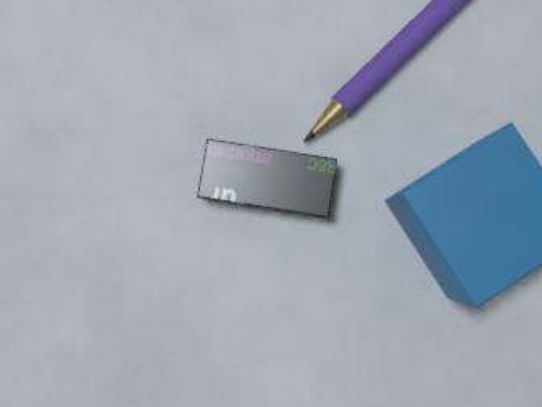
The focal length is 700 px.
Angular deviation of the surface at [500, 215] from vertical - 90 deg
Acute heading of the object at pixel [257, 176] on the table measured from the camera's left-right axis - 9 deg
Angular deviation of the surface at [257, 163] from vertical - 90 deg
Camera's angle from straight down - 4 deg
